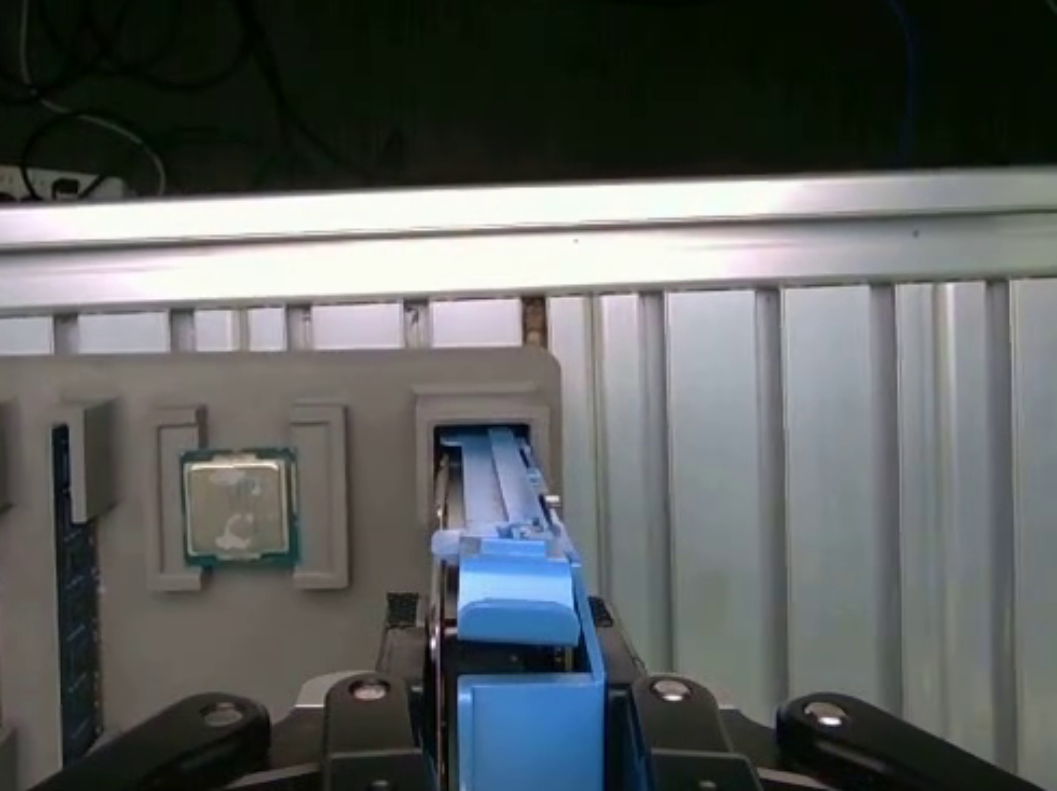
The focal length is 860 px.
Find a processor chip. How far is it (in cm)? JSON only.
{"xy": [238, 518], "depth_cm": 27.1}
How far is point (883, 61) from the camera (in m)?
1.132
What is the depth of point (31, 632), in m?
0.282
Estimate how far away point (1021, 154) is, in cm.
114.0
